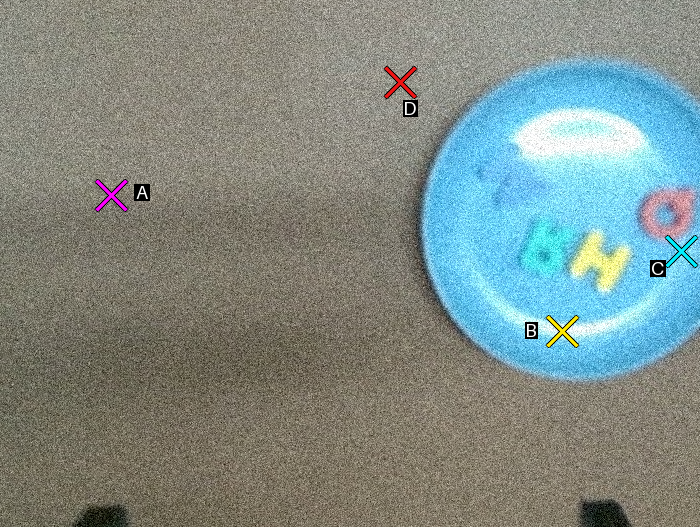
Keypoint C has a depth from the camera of 47.7 centimetres.
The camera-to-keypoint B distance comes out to 49.1 centimetres.
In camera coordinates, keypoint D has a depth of 47.8 centimetres.
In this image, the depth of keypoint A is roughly 50.5 centimetres.
